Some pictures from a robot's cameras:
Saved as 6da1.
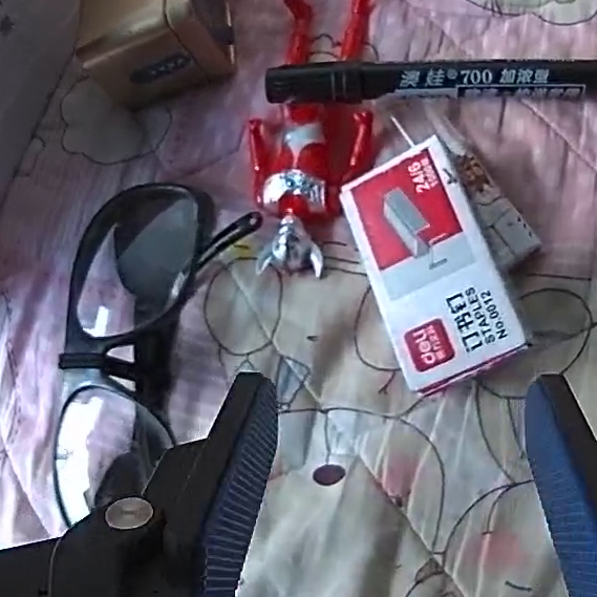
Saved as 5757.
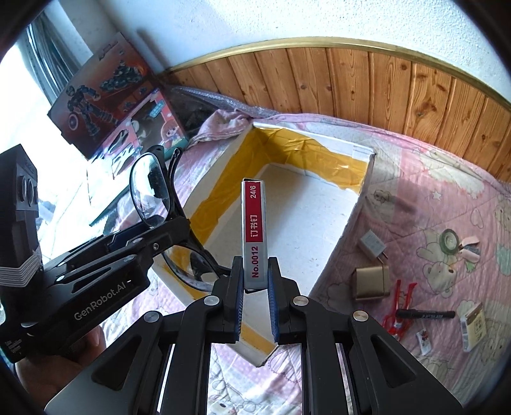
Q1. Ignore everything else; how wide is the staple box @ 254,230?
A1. Approx. 0.014 meters.

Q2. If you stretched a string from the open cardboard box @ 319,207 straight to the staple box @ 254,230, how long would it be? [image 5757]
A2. Approx. 0.262 meters.

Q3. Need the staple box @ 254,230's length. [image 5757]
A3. Approx. 0.069 meters.

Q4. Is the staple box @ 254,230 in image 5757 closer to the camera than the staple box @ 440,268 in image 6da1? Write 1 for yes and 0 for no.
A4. 1

